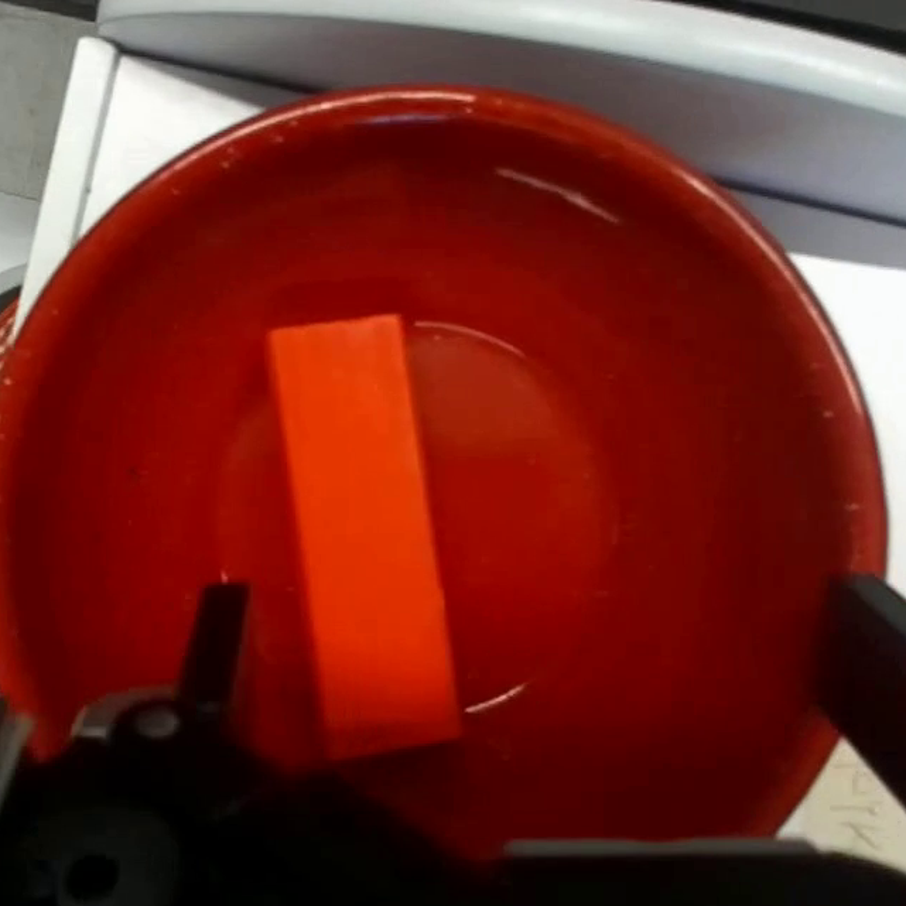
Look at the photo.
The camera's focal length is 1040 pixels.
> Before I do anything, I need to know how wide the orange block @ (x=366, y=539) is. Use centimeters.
That'd be about 2.8 cm.
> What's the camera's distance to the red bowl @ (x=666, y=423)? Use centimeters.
Around 20.5 cm.
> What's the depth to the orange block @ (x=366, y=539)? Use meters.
About 0.215 m.
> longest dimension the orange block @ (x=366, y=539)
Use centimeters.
It comes to about 9.0 cm.
